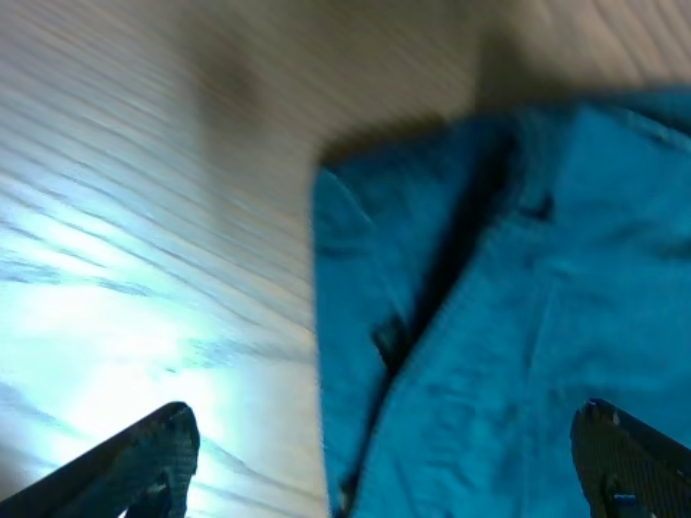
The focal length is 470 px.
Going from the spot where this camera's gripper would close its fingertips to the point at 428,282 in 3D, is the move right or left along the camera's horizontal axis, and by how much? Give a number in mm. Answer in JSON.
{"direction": "right", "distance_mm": 33}

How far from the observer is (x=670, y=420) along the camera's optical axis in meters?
0.30

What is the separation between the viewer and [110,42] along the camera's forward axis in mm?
165

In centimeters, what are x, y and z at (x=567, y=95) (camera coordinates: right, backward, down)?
(10.9, -21.9, -8.0)

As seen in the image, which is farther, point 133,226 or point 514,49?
point 514,49

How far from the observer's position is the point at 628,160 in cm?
23.2

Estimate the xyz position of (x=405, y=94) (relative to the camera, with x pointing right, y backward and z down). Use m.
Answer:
(0.026, -0.197, -0.070)

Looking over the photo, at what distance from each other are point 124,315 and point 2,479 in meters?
0.08

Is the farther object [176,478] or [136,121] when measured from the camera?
[136,121]

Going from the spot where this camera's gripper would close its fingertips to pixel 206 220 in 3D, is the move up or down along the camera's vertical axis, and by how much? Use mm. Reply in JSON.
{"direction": "up", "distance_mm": 49}

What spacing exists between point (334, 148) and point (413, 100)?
0.04m

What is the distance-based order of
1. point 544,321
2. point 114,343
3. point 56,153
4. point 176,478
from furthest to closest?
point 544,321, point 114,343, point 56,153, point 176,478

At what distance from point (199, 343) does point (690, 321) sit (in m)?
0.30

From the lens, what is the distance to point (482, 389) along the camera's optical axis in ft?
0.83

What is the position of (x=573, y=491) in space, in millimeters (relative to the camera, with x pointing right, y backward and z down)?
(153, -299, 156)

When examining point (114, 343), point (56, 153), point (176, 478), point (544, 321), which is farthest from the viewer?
point (544, 321)

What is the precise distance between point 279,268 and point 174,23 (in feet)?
0.32

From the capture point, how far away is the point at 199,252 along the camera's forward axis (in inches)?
7.58

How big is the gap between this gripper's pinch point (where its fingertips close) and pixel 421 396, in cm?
15.6

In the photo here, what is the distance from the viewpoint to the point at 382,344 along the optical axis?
22.9 centimetres

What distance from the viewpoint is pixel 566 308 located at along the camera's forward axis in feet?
0.84

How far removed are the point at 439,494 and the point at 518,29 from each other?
250 mm

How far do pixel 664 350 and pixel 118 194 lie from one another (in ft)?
1.06

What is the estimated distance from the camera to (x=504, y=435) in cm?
26.7

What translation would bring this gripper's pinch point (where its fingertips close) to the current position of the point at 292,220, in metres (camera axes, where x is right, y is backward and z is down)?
(-0.029, -0.105, -0.050)

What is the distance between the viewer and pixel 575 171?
0.23 meters
